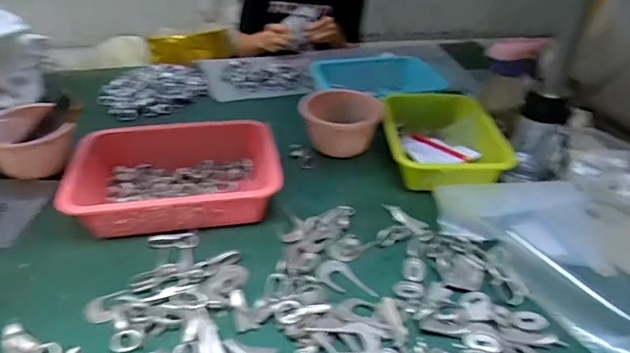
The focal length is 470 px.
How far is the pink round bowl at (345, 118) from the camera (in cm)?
88.1
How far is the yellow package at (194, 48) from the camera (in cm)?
173.7
